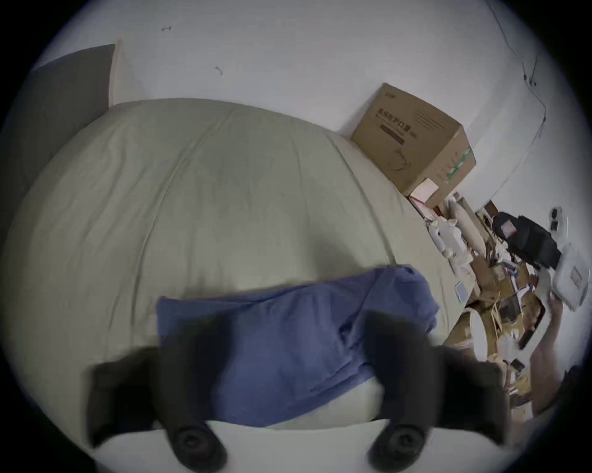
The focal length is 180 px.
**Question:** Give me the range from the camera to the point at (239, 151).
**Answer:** Close to 385mm.

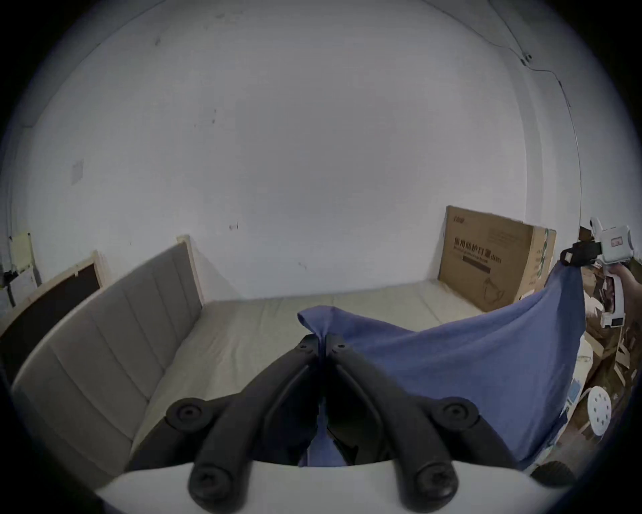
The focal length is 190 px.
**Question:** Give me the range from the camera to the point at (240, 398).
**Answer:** Close to 52mm.

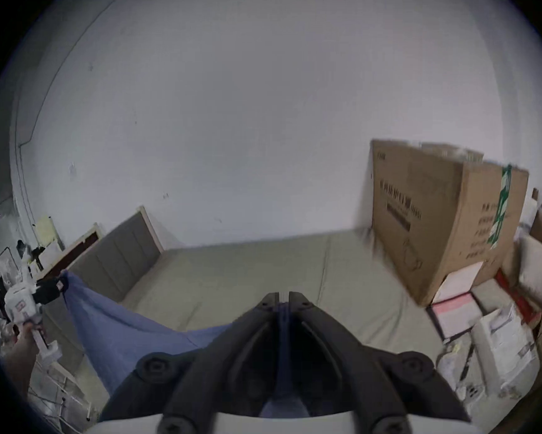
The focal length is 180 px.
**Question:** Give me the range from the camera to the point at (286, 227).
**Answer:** Close to 1040mm.

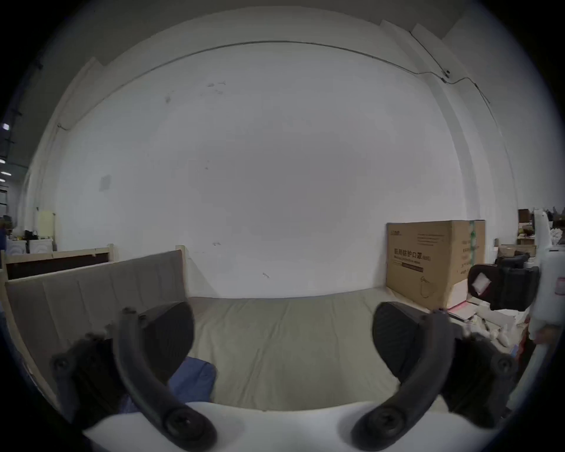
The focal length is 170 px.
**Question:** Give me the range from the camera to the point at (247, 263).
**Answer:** Close to 1095mm.

